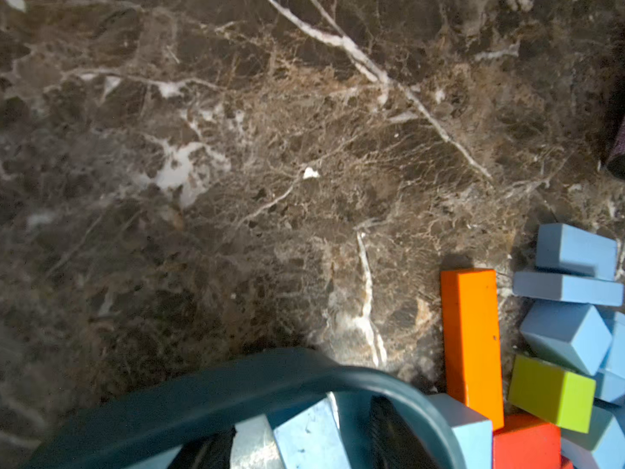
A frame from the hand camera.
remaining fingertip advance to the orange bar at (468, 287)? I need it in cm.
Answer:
Approximately 7.6 centimetres
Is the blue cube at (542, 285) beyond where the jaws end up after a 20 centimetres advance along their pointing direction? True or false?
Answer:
False
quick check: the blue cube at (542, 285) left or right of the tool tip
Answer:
Right
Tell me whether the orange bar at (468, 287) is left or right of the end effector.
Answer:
Right
